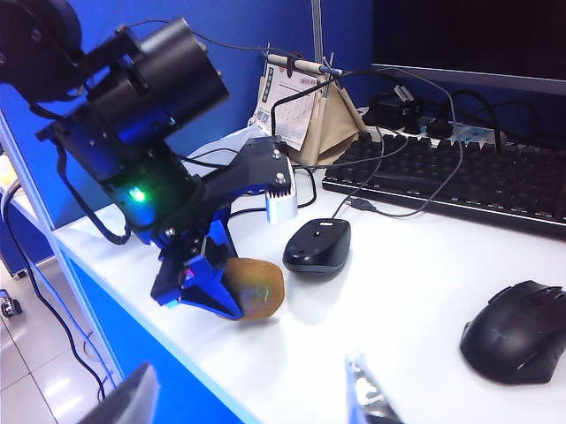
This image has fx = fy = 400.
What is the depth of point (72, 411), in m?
1.14
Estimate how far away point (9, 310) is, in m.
1.49
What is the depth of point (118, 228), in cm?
52.3
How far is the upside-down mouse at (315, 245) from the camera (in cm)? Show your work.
Real span: about 6.7 cm
Edges: (287, 243), (349, 249)
Span in pixels = sqrt((349 - 287)^2 + (249 - 243)^2) = 62 px
Depth = focal length * real span / span in pixels = 400 * 6.7 / 62 = 43.2 cm
